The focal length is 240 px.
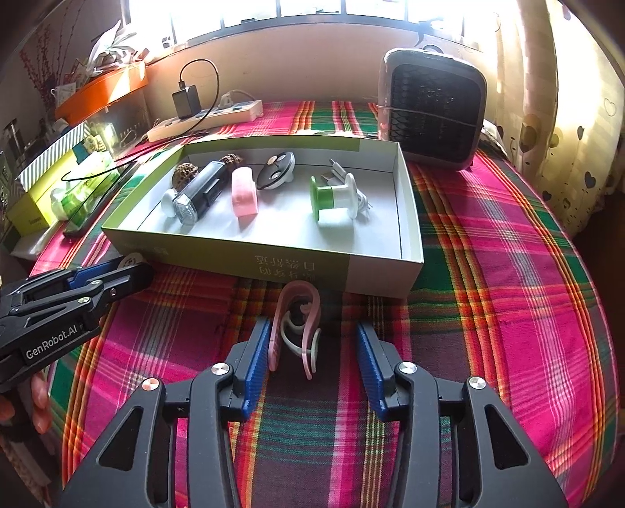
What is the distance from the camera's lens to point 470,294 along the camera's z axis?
13.4 centimetres

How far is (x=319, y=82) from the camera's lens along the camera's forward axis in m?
0.427

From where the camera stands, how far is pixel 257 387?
0.080 m

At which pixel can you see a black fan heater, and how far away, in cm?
(434,109), 17.9 cm

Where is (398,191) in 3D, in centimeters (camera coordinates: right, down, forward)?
(7.4, -6.0, 18.7)

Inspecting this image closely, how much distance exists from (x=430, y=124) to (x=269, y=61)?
16.85 inches

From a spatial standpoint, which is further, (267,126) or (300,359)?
(267,126)

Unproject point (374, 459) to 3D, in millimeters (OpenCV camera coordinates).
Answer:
(30, 93, 82)

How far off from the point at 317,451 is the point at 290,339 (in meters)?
0.060

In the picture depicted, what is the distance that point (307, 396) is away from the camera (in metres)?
0.105

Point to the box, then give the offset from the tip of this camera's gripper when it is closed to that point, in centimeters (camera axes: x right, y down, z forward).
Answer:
(305, 269), offset (-0.4, -3.3, -0.1)

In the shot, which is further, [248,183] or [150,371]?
[248,183]

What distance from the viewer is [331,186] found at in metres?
0.164

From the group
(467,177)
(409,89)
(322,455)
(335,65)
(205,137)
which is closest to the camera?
(322,455)

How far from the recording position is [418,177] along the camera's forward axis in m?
0.219

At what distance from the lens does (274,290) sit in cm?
14.5

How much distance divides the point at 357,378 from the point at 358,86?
0.552 metres

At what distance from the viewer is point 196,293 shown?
5.73 inches

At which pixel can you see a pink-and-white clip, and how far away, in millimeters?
(296, 328), 118 millimeters

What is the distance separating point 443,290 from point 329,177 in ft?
0.444
